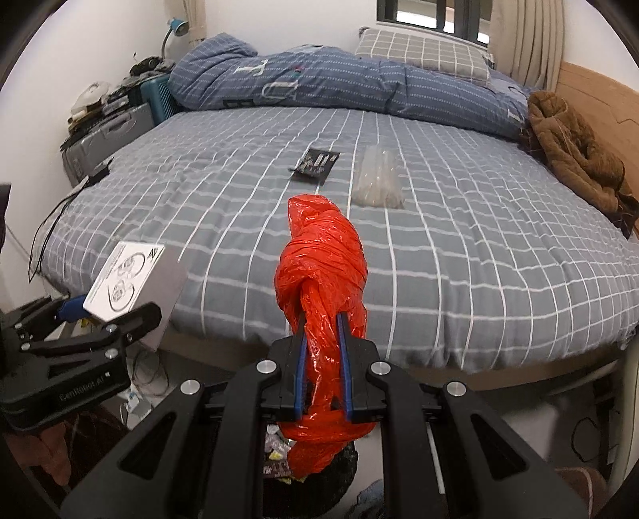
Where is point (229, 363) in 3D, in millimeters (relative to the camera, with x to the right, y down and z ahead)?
(-165, 177, 377)

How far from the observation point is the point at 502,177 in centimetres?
43.5

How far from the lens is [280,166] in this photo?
41.2 cm

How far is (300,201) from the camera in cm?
19.0

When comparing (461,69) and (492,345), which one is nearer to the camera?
(492,345)

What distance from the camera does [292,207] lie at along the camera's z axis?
18.9 cm

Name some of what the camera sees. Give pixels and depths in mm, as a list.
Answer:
- knotted red plastic bag (321,263): 127 mm

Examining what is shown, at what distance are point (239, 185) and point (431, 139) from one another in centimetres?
56.0

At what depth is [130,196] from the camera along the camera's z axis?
35.1 centimetres

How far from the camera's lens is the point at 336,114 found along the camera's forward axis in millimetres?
737

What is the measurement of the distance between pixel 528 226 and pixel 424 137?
0.425 meters

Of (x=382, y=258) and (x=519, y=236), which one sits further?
(x=519, y=236)

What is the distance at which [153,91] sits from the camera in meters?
0.739

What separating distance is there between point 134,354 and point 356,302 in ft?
3.072

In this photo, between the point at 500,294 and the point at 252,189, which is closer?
the point at 500,294

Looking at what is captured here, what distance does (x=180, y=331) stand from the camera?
248 mm

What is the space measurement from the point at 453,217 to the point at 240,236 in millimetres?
284

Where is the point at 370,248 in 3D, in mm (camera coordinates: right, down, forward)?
(48, -13, 257)
